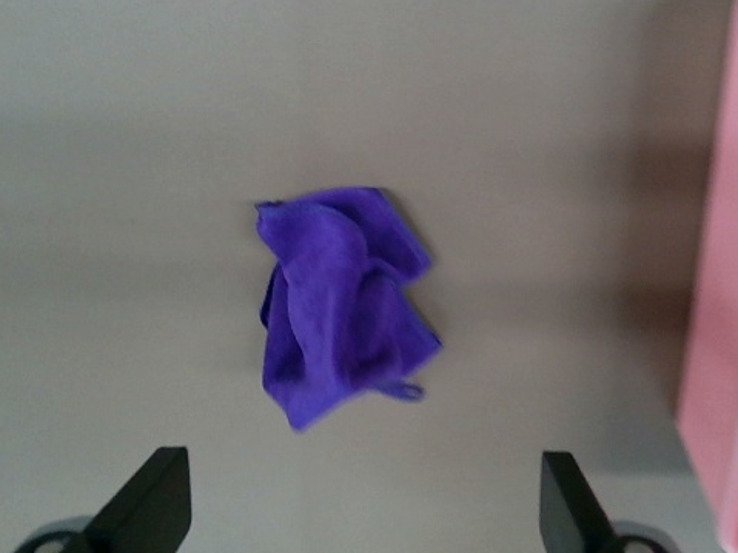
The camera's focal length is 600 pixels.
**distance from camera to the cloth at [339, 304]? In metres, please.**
Close to 0.34 m.

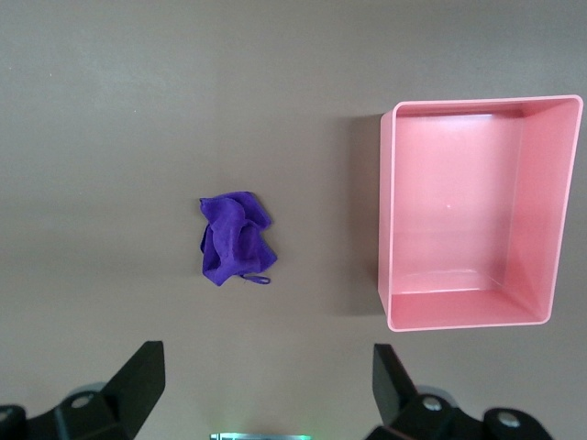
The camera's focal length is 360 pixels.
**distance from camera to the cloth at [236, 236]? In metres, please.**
Close to 0.52 m.

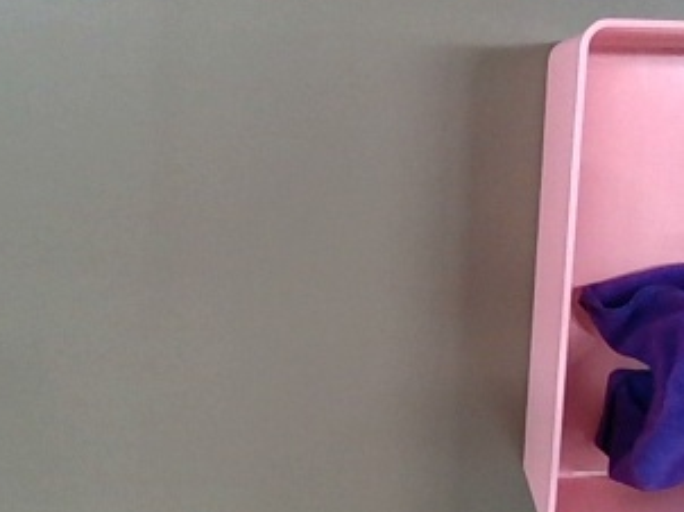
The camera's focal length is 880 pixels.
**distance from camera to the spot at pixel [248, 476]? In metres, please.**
Close to 0.62 m.

